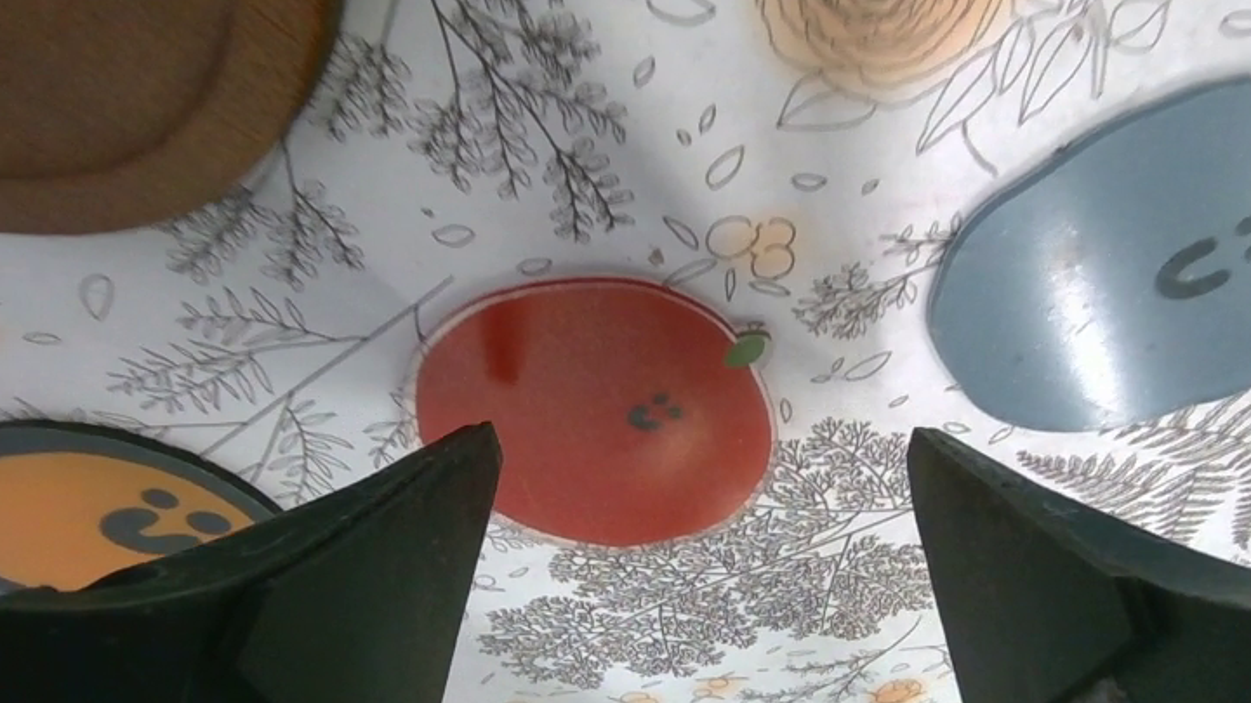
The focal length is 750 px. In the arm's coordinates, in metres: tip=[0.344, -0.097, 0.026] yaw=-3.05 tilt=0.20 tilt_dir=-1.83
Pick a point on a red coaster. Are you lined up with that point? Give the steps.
Red coaster: at (575, 360)
Spot straight below the gripper: (695, 388)
Error right in the image ≈ -0.025 m
Error up in the image ≈ 0.009 m
Image right, in the arm's axes = (cos(yaw), sin(yaw)) = (cos(-3.05), sin(-3.05)) = (-0.996, -0.091)
Image up, in the arm's axes = (-sin(yaw), cos(yaw)) = (0.091, -0.996)
Move = error right * image right + error up * image up = -0.025 * (-0.996, -0.091) + 0.009 * (0.091, -0.996) = (0.026, -0.007) m
Target = tip + move = (0.344, -0.097) + (0.026, -0.007) = (0.370, -0.104) m
Distance to move = sqrt(0.026^2 + (-0.007)^2) = 0.027 m
Lined up (within 0.02 m)? 0.027 >= 0.02, so no
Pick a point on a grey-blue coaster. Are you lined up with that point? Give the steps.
Grey-blue coaster: at (1164, 268)
Spot straight below the gripper: (695, 388)
Error right in the image ≈ 0.093 m
Error up in the image ≈ 0.030 m
Image right, in the arm's axes = (cos(yaw), sin(yaw)) = (cos(-3.05), sin(-3.05)) = (-0.996, -0.091)
Image up, in the arm's axes = (-sin(yaw), cos(yaw)) = (0.091, -0.996)
Move = error right * image right + error up * image up = 0.093 * (-0.996, -0.091) + 0.030 * (0.091, -0.996) = (-0.090, -0.038) m
Target = tip + move = (0.344, -0.097) + (-0.090, -0.038) = (0.254, -0.135) m
Distance to move = sqrt((-0.090)^2 + (-0.038)^2) = 0.098 m
Lined up (within 0.02 m)? 0.098 >= 0.02, so no
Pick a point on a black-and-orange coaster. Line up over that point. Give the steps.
Black-and-orange coaster: at (96, 499)
Spot straight below the gripper: (695, 388)
Error right in the image ≈ -0.141 m
Error up in the image ≈ -0.027 m
Image right, in the arm's axes = (cos(yaw), sin(yaw)) = (cos(-3.05), sin(-3.05)) = (-0.996, -0.091)
Image up, in the arm's axes = (-sin(yaw), cos(yaw)) = (0.091, -0.996)
Move = error right * image right + error up * image up = -0.141 * (-0.996, -0.091) + (-0.027) * (0.091, -0.996) = (0.138, 0.040) m
Target = tip + move = (0.344, -0.097) + (0.138, 0.040) = (0.482, -0.057) m
Distance to move = sqrt(0.138^2 + 0.040^2) = 0.144 m
Lined up already (within 0.02 m)? 0.144 >= 0.02, so no
